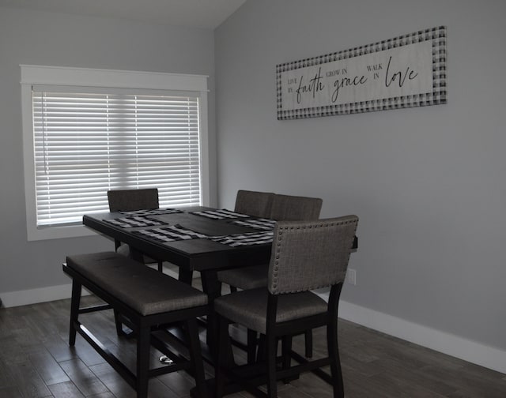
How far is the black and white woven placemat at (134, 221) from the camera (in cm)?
347.7
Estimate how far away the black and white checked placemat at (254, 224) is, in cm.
335.3
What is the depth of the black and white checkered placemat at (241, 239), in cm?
282.2
